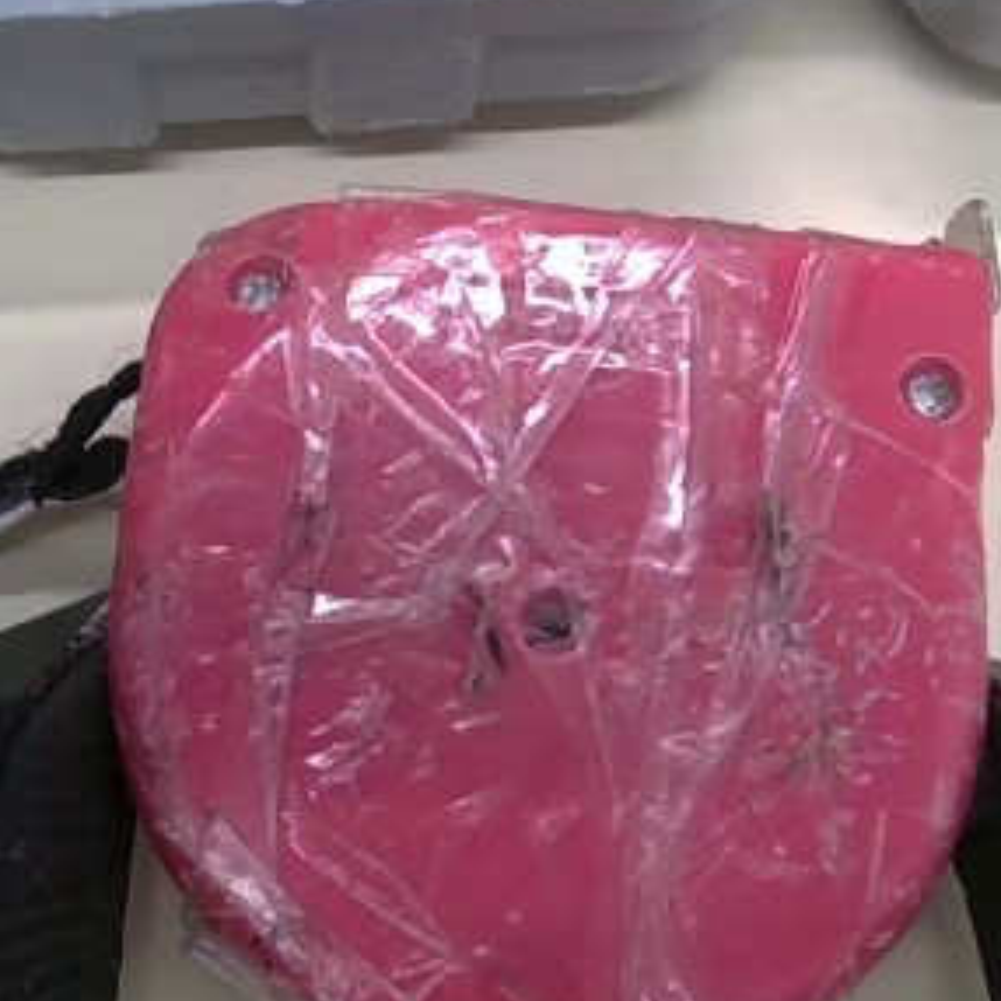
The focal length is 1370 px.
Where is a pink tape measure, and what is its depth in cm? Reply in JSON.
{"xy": [551, 677], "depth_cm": 8.3}
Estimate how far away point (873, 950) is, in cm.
8.3
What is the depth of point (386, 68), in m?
0.101
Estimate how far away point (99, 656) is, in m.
0.089
